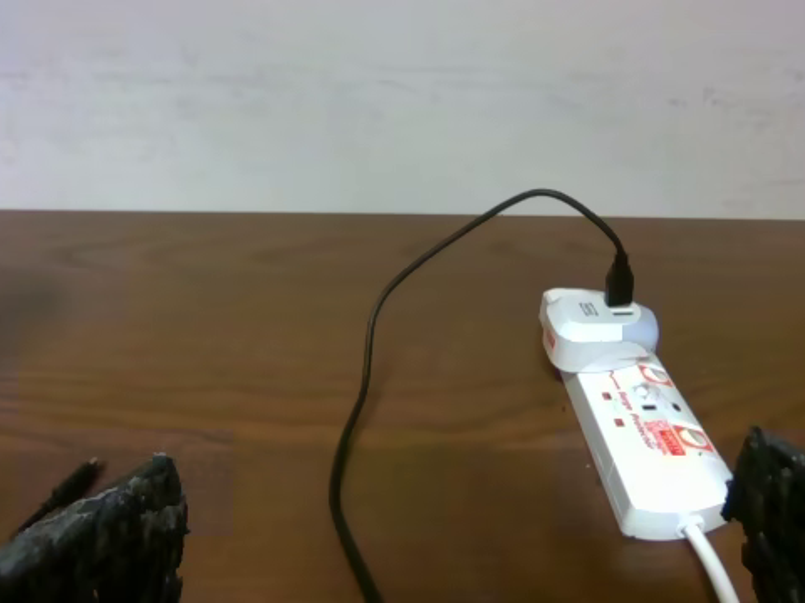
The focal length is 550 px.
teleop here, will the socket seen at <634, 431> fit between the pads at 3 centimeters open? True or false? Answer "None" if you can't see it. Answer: False.
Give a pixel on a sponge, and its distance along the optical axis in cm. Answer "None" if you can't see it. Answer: None
